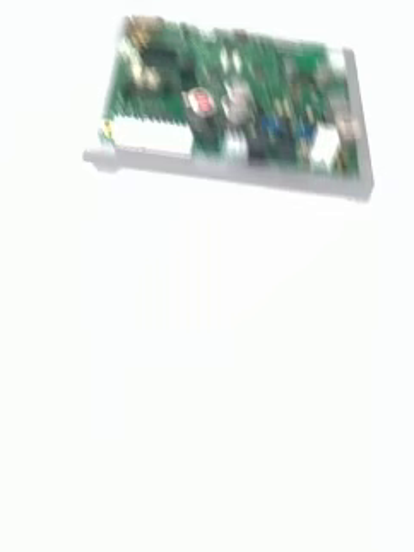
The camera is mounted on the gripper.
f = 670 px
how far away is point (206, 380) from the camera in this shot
51.9 cm
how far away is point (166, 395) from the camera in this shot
50.8 cm
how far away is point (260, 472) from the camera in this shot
48.5 cm
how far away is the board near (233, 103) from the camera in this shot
47.3 cm
